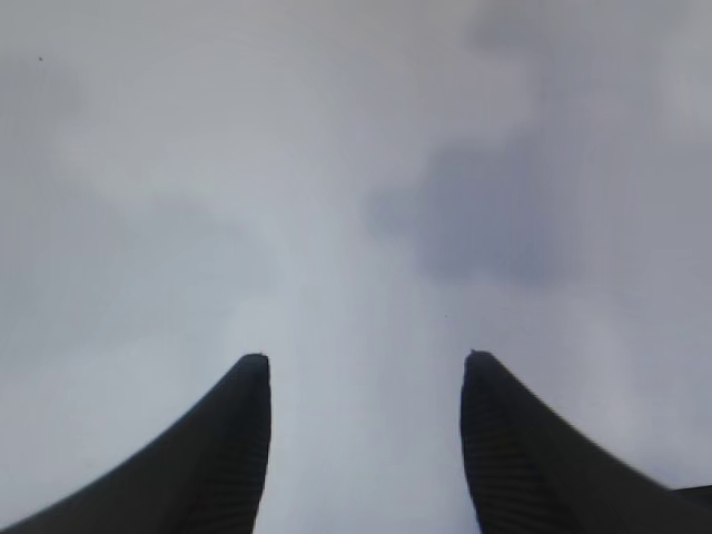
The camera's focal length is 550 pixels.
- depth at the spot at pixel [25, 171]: 10.4 inches
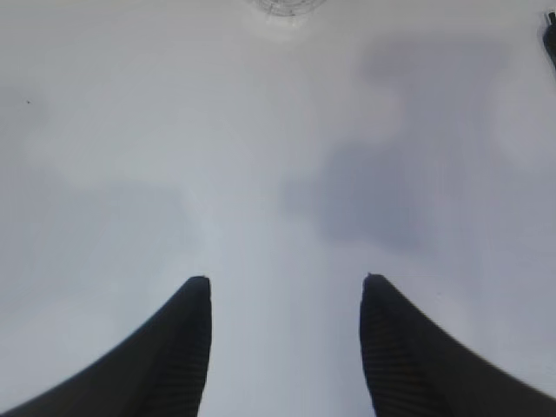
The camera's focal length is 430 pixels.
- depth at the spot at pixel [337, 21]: 12.0 inches
